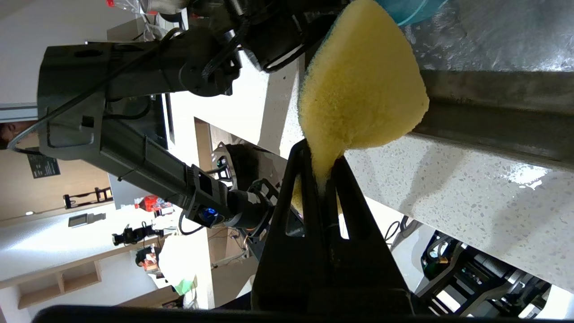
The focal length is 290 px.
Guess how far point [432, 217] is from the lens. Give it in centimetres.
About 32.9 cm

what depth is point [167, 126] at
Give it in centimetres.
About 155.9 cm

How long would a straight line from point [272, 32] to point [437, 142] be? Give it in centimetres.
About 20.9 cm

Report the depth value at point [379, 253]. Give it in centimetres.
About 8.2 cm

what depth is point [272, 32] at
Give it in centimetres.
About 30.4 cm

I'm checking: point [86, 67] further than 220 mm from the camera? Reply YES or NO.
YES

